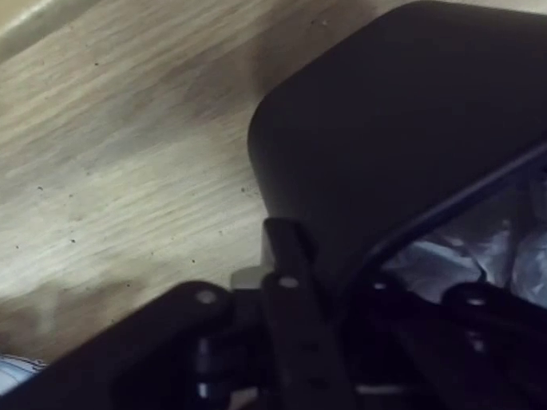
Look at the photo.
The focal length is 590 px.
Query: delta depth pixel column 78, row 326 vs pixel column 135, row 3? Give it in centimeters. Just the number.
Result: 6.9
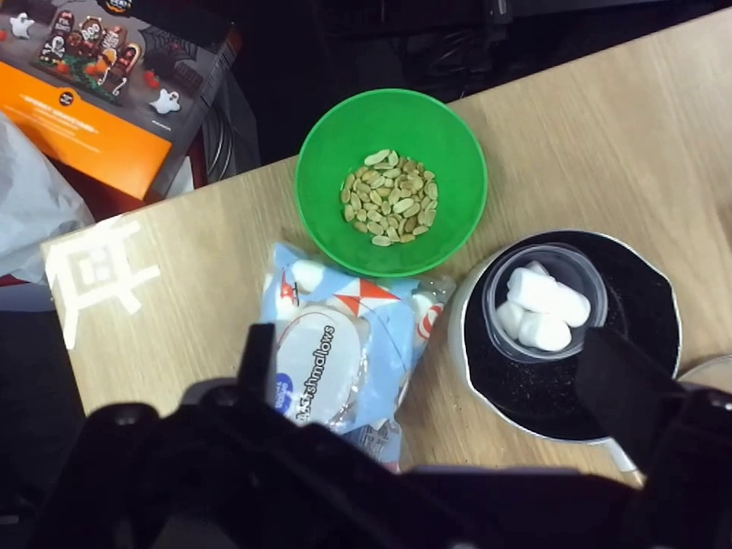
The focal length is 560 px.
Query: delta depth pixel column 504, row 194 vs pixel column 142, row 527? Give it in centimeters. Just the number.
Result: 44.3
